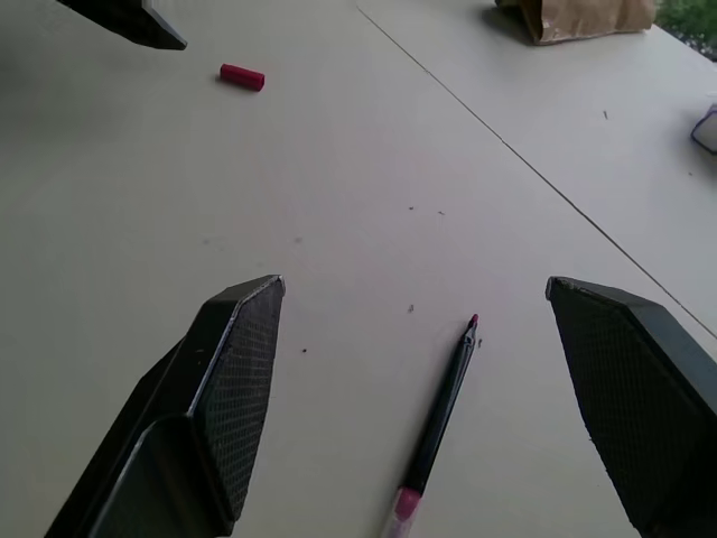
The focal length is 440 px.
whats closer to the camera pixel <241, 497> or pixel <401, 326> Pixel <241, 497>.
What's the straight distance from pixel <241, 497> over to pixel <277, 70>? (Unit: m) Around 0.343 m.
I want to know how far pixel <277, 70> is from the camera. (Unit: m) Around 0.351 m.
